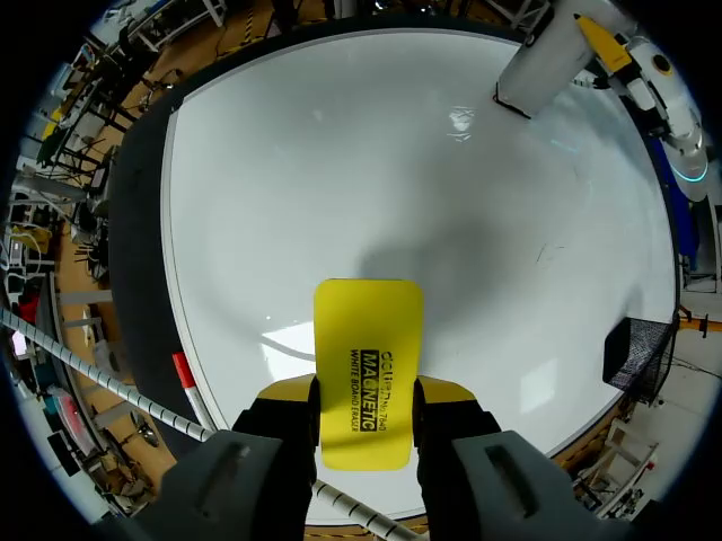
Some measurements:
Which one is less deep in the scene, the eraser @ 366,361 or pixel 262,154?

The eraser @ 366,361.

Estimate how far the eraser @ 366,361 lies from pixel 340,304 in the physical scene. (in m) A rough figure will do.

0.03 metres.

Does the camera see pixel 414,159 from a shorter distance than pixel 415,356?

Nope.

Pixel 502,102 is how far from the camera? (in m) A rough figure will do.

0.17 metres.

